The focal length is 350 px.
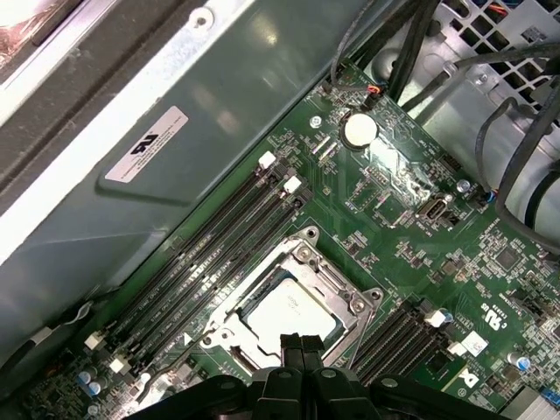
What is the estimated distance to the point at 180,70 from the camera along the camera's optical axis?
0.229ft

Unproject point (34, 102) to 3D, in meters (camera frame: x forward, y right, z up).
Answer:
(0.067, -0.048, 0.022)

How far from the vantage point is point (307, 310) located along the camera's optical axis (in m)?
0.209

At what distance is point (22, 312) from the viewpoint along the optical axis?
137mm

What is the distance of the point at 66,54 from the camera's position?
6.8 cm

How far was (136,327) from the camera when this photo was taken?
0.706ft

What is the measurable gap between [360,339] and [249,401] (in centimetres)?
11.7

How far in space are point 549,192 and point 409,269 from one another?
0.111m

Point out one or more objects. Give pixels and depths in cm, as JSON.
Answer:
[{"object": "round coin battery", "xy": [359, 130], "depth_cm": 21.2}, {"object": "case wall", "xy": [202, 115], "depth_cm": 12.4}, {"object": "cpu cover", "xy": [306, 255], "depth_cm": 21.1}]

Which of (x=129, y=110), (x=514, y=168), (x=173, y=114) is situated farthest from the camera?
(x=514, y=168)

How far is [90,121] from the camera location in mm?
69

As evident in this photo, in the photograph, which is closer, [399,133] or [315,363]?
[315,363]

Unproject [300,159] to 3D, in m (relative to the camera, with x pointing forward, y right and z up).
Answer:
(0.218, 0.013, 0.034)

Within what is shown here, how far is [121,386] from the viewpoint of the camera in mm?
218

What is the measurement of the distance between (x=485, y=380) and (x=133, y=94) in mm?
252

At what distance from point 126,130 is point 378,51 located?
213mm

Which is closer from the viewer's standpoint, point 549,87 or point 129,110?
point 129,110

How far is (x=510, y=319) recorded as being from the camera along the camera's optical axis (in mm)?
216
